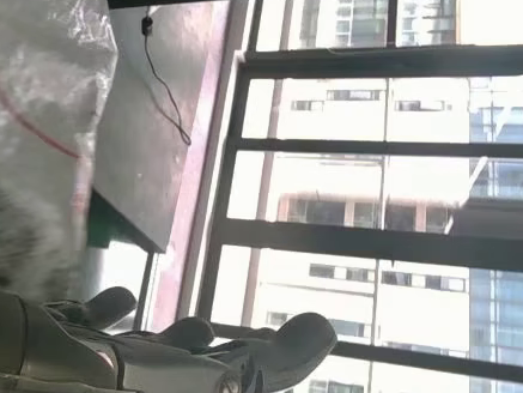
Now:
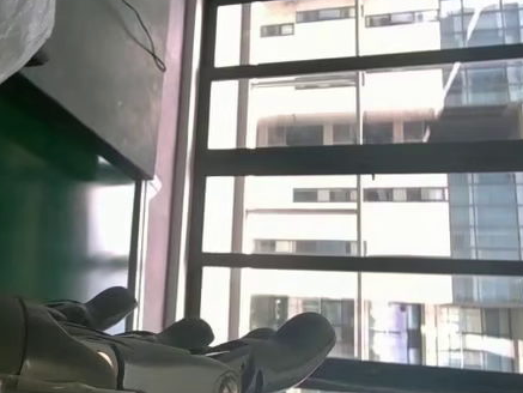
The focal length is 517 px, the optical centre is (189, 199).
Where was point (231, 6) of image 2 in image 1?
[264, 80]
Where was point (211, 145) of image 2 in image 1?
[230, 214]
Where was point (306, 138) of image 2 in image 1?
[327, 215]
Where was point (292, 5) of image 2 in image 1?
[324, 83]
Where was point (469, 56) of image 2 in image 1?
[497, 152]
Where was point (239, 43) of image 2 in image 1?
[269, 117]
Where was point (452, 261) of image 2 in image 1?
[471, 361]
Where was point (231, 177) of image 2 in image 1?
[248, 248]
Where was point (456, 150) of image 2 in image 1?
[478, 245]
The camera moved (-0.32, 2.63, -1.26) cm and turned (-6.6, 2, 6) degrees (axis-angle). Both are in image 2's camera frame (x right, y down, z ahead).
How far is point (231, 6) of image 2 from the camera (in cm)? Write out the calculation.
In image 1: (264, 80)
Lens distortion: small
With the camera's turn undone = (264, 80) rotated by (6.6, -2, -6) degrees = (232, 9)
Parallax in y = 9 - 6 = 3 px, too small to triangulate
Depth ≈ 311.2 cm
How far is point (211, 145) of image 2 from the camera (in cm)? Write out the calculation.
In image 1: (230, 214)
Lens distortion: small
With the camera's turn undone = (230, 214) rotated by (6.6, -2, -6) degrees = (210, 151)
Parallax in y = 151 - 145 = 6 px, too small to triangulate
Depth ≈ 292.7 cm
